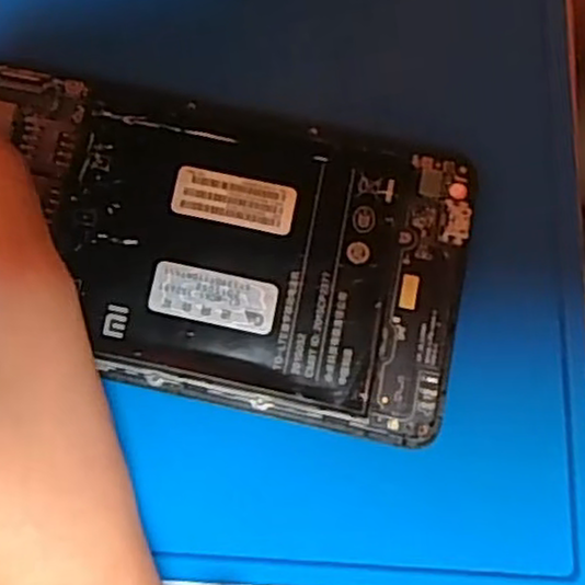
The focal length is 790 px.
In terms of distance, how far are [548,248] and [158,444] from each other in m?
0.108

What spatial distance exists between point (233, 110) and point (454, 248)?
6.5 centimetres

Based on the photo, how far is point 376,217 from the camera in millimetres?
201

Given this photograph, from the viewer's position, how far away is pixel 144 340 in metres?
0.189

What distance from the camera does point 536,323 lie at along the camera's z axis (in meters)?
0.206

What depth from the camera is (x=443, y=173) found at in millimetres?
204

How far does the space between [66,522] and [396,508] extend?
84 mm

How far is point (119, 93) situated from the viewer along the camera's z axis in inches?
7.81

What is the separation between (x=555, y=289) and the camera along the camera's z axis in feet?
0.677

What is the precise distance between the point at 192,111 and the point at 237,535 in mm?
105

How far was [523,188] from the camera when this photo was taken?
0.206 meters

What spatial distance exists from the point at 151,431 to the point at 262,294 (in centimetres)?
4.3

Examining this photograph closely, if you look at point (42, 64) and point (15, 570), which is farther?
point (42, 64)

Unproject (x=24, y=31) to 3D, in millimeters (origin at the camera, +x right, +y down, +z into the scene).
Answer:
(-73, -72, 203)

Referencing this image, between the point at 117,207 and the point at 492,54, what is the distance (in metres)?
0.105

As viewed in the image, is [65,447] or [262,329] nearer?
[65,447]

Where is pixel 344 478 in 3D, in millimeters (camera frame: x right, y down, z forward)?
(11, 44, 196)

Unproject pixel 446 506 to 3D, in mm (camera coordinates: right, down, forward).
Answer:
(35, 50, 198)

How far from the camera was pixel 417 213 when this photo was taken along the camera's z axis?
20.2cm

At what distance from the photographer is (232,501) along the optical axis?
192mm
